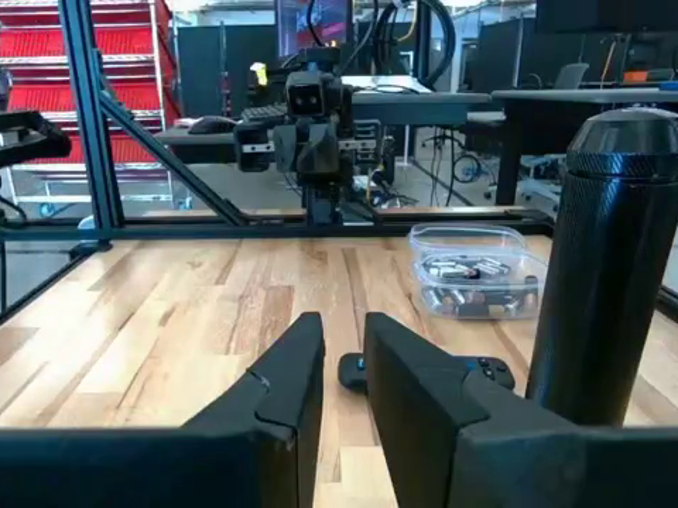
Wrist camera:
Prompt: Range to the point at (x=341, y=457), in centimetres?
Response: 29.1 centimetres

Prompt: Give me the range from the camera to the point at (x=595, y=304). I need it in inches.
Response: 6.6 inches

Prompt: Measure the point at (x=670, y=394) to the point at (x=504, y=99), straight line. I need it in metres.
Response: 1.066 metres

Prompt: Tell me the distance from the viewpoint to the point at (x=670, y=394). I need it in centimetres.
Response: 36.3 centimetres

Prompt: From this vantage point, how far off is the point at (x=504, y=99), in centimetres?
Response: 127.0 centimetres

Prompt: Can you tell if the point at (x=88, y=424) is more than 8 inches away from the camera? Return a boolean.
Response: true

